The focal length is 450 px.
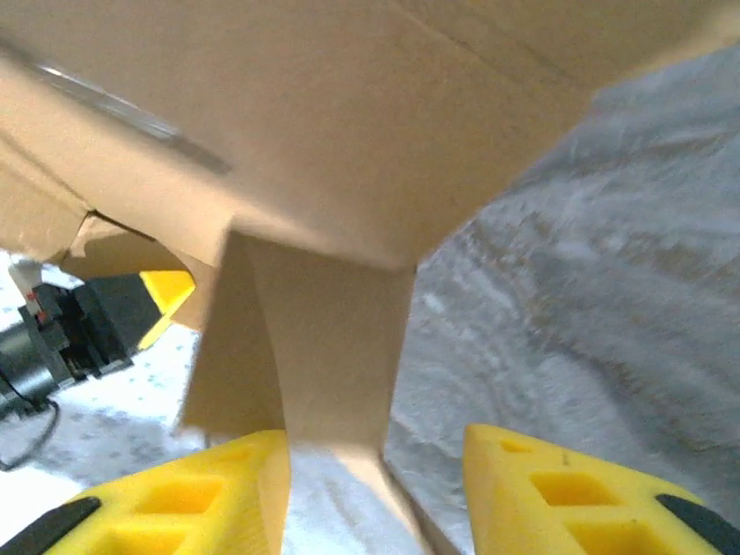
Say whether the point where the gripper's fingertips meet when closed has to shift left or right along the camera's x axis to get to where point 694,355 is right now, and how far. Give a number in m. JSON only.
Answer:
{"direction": "right", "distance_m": 0.225}

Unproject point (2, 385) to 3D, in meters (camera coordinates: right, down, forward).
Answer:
(-0.238, 0.069, 0.288)

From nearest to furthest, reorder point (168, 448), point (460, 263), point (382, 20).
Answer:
1. point (382, 20)
2. point (460, 263)
3. point (168, 448)

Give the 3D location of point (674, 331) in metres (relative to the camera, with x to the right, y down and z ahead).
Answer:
(0.220, 0.039, 0.325)

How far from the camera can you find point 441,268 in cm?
49.1

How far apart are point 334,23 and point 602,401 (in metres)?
0.360

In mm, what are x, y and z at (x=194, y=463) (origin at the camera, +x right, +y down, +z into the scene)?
(-29, 31, 75)

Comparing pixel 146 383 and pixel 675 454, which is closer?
pixel 675 454

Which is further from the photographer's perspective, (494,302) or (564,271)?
(494,302)

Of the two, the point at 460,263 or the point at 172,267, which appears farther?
the point at 460,263

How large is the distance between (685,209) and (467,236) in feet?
0.634

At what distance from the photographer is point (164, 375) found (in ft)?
2.470

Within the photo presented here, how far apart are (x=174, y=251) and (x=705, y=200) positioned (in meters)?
0.397

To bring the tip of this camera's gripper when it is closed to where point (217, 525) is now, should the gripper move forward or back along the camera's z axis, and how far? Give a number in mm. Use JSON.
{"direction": "back", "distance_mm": 35}

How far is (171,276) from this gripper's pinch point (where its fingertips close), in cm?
28.9

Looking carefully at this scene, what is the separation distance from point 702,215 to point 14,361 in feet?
1.591

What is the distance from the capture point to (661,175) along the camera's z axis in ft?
1.153

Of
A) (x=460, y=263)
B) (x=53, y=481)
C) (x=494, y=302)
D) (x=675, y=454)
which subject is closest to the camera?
(x=675, y=454)

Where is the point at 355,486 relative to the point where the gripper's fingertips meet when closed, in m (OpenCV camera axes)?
(-0.020, 0.204, 0.424)

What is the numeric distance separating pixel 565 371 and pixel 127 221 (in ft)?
1.160

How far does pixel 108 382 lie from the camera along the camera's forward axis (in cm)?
69.4

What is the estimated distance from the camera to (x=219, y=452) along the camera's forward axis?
0.079 metres

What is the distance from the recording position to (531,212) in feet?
1.399

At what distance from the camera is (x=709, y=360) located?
0.307m

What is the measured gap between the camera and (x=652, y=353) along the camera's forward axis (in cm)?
33.2

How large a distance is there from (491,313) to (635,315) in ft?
0.412

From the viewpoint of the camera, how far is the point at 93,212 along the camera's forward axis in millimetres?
317
